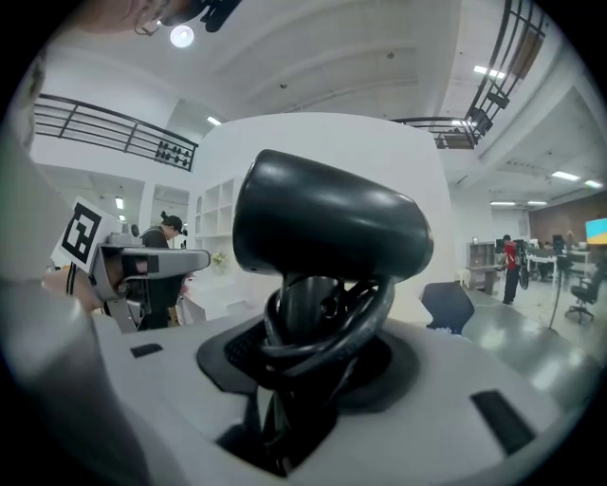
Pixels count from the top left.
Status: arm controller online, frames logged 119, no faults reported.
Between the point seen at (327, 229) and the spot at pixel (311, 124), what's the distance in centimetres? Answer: about 148.5 centimetres
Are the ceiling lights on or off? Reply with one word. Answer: On
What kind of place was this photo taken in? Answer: It was taken in a large indoor workspace with white walls and a high ceiling.
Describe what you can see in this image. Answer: A black cylindrical device on a stand, with a thick black cable coiled around it, sits in the middle of a fisheye view. Behind it are a white partition, white shelves and a bright indoor space with upper-level railings. A person in dark clothing is on the left, and another in red stands farther back on the right.
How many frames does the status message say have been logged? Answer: The status message says 119 frames have been logged.
